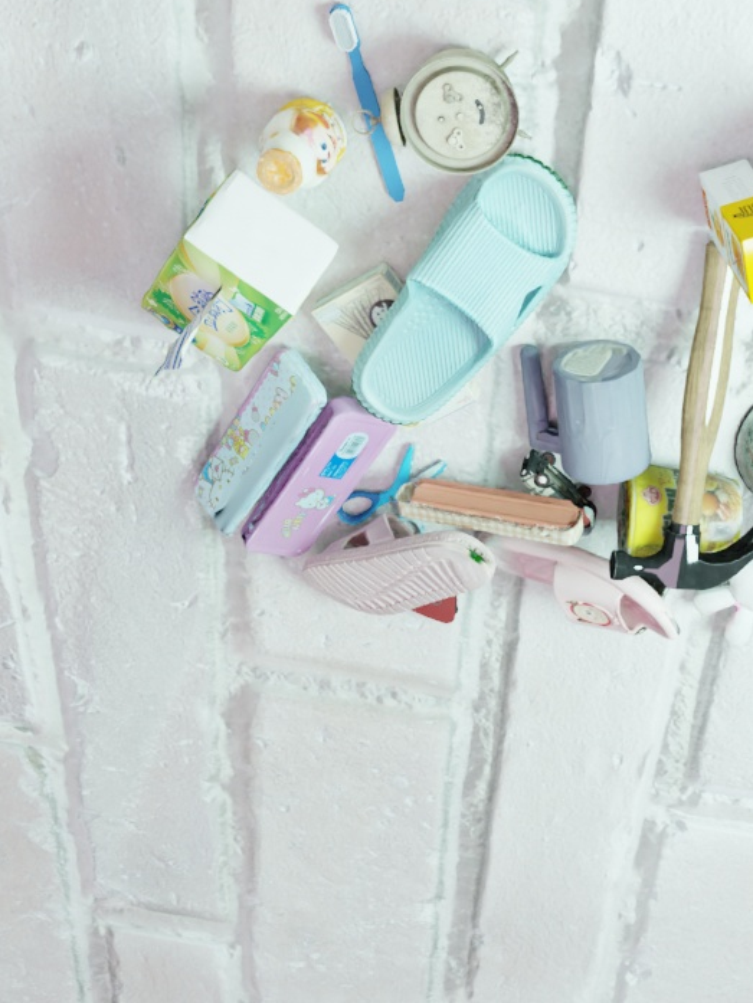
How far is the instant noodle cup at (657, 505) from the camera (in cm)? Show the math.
Endpoints: (617, 510), (743, 510)
Physical span ≈ 11.8 cm
Apparent span = 743 − 617 = 126 px
Focal length ≈ 1320 px
Distance = focal length × physical span ÷ apparent span = 1320 × 11.8 ÷ 126 = 123.6 cm
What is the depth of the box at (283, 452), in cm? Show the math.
Endpoints: (354, 399), (248, 547)
Physical span ≈ 17.5 cm
Apparent span = √((354 − 248)² + (547 − 399)²) = 182 px
Distance = focal length × physical span ÷ apparent span = 1320 × 17.5 ÷ 182 = 126.9 cm
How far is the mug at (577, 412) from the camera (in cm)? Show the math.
Endpoints: (584, 340), (585, 485)
Physical span ≈ 13.1 cm
Apparent span = √((585 − 584)² + (485 − 340)²) = 145 px
Distance = focal length × physical span ÷ apparent span = 1320 × 13.1 ÷ 145 = 119.3 cm
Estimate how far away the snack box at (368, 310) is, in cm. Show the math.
Endpoints: (347, 282), (437, 418)
Physical span ≈ 14.9 cm
Apparent span = √((437 − 347)² + (418 − 282)²) = 163 px
Distance = focal length × physical span ÷ apparent span = 1320 × 14.9 ÷ 163 = 120.7 cm
